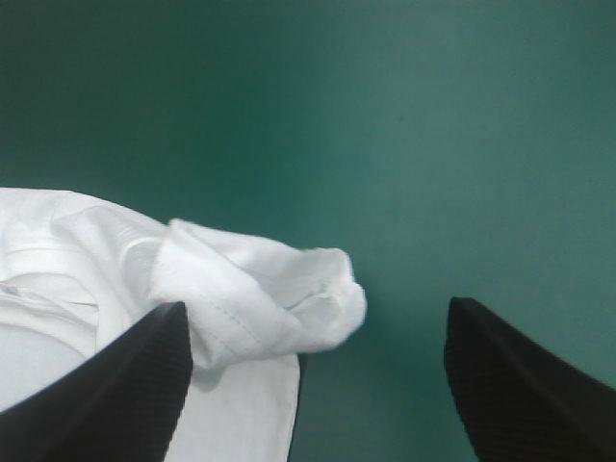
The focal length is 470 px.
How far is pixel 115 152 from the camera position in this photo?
1.219 feet

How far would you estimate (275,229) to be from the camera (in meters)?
0.333

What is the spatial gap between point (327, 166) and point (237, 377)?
154mm

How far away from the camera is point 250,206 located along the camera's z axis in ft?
1.114

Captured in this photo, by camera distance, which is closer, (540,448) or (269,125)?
(540,448)

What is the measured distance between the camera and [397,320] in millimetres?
307

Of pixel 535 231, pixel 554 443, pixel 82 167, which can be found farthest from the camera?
pixel 82 167

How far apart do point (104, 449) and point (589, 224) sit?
0.982ft

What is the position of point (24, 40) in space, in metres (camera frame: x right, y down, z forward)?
(-0.239, -0.142, 0.406)

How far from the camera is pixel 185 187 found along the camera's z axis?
13.96 inches

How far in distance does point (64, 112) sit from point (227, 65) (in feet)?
0.462

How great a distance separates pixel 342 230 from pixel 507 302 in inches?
4.43

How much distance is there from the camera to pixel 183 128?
14.29 inches

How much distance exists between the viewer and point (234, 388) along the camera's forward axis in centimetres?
31.3

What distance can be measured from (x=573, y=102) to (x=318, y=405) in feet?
0.830

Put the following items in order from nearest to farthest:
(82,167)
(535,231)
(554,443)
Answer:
(554,443) → (535,231) → (82,167)

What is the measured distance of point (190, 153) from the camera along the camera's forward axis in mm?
358

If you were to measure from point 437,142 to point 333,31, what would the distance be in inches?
4.36

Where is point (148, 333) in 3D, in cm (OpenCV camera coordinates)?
(-3.3, 2.6, 10.0)

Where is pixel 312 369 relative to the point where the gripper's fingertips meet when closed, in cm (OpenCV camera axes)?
(0.2, 7.3, 18.9)

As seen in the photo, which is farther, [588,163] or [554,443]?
[588,163]

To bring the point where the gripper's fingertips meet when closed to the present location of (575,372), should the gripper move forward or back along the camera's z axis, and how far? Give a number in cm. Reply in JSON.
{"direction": "back", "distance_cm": 3.9}

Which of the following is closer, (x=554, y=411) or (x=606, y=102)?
(x=554, y=411)

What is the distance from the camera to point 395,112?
329 mm

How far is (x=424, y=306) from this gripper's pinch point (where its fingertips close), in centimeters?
20.0

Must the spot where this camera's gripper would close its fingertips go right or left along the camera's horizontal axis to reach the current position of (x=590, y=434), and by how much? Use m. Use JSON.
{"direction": "right", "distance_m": 0.036}

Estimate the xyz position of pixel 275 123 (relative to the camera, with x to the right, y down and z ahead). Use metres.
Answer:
(-0.023, -0.062, 0.347)
